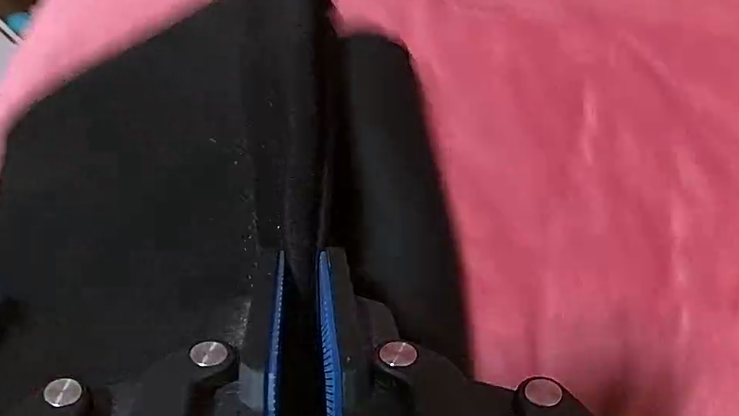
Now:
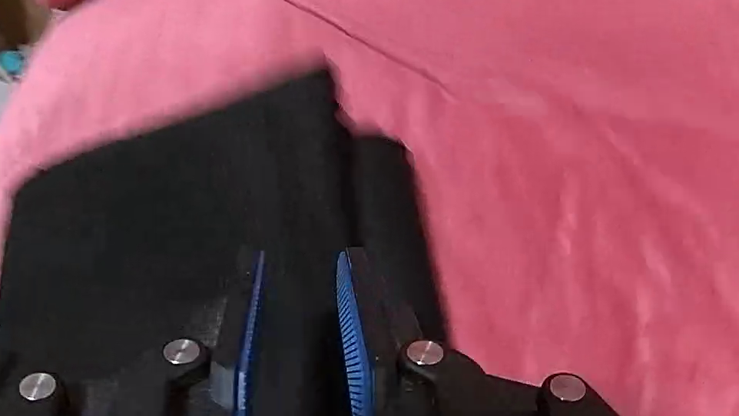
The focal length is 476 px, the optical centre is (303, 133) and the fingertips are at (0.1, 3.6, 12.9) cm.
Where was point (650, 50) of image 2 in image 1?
out of view
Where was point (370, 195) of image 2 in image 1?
[366, 98]
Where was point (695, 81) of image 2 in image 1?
out of view
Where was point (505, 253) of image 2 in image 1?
[520, 162]
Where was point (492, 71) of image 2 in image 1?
out of view
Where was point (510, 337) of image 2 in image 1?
[529, 254]
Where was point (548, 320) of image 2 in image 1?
[572, 235]
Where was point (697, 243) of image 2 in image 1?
[733, 157]
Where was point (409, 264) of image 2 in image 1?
[411, 171]
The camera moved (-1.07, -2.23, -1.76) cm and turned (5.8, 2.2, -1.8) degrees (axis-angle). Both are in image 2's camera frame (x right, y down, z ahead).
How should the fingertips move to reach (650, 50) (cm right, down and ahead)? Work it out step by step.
In image 1: out of view, so can't triangulate
Estimated depth ≈ 23.9 cm
Right of the camera ≈ 22.0 cm
Down from the camera ≈ -5.3 cm
Offset = (right, down, depth) - fingertips = (22.0, -5.3, 23.9) - (0.1, 3.6, 12.9) = (21.9, -8.9, 11.0) cm
If I closed now, would that point be between the fingertips? no
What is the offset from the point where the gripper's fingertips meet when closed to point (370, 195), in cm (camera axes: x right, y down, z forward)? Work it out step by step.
In image 1: (366, 98)
Lens distortion: small
Corrected for the turn = (366, 98) rotated by (-5.8, -2.2, 1.8) degrees = (348, 148)
Shift in y = 148 - 195 = -47 px
Pixels from centre = 148 - 133 = 15 px
Depth = (focal length · move down - pixels from centre · move ahead) / shift = (476 · (-2.23) - 15 · (-1.76)) / (-47) = (-1061.48 - (-26.4)) / (-47) = -1035.08 / (-47) = 22.0 cm
Right of the camera = (x - centre x) · depth / focal length = (370 - 303) · 22.0 / 476 = 3.1 cm
Down from the camera = (y - centre y) · depth / focal length = (195 - 133) · 22.0 / 476 = 2.9 cm
Offset = (right, down, depth) - fingertips = (3.1, 2.9, 22.0) - (0.1, 3.6, 12.9) = (3.0, -0.7, 9.1) cm
If I closed now, would that point be between the fingertips? no
